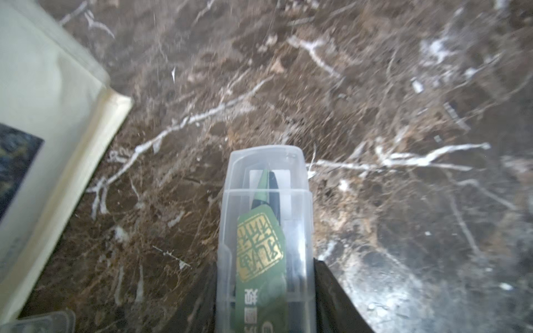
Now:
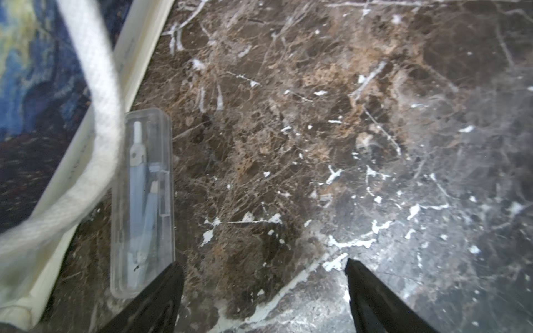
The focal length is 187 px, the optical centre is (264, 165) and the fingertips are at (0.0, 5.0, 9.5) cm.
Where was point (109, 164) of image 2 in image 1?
out of view
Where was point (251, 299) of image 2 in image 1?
out of view
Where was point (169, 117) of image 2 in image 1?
[75, 313]
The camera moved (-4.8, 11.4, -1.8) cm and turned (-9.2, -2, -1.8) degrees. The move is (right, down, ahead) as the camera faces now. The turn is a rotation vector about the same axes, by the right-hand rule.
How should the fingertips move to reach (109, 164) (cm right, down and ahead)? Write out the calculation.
Same point in image 1: out of view, so can't triangulate
Depth by eye ≈ 8.8 cm
Right of the camera = (x − centre x) × depth ÷ focal length = (109 − 264) × 8.8 ÷ 187 = -7.3 cm
Down from the camera = (y − centre y) × depth ÷ focal length = (164 − 165) × 8.8 ÷ 187 = 0.0 cm
From the fingertips = (right, down, depth) − fingertips = (-7.3, 0.0, 8.8) − (0.0, 5.0, 9.5) = (-7.3, -5.0, -0.7) cm
If I closed now, would that point be between the fingertips? no
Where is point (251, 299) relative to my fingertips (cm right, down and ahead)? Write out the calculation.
Same point in image 1: out of view, so can't triangulate
Depth by eye ≈ 14.1 cm
Right of the camera ≈ -0.9 cm
Down from the camera ≈ 9.5 cm
From the fingertips = (right, down, depth) − fingertips = (-0.9, 9.5, 14.1) − (0.0, 5.0, 9.5) = (-0.9, 4.5, 4.6) cm
If I closed now, would that point be between the fingertips? no
